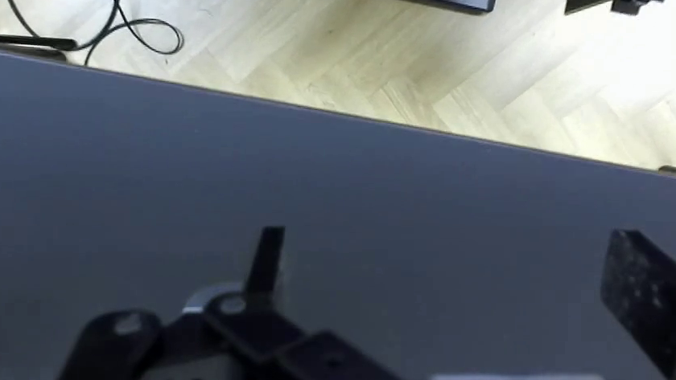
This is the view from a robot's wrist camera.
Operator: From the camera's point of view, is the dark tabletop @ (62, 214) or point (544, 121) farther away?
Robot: Point (544, 121)
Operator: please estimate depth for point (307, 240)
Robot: Approx. 45.2 cm
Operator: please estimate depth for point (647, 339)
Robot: Approx. 13.9 cm
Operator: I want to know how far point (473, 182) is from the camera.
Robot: Approx. 44.8 cm
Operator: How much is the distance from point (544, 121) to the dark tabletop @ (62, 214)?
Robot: Approx. 102.4 cm
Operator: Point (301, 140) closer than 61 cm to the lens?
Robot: Yes
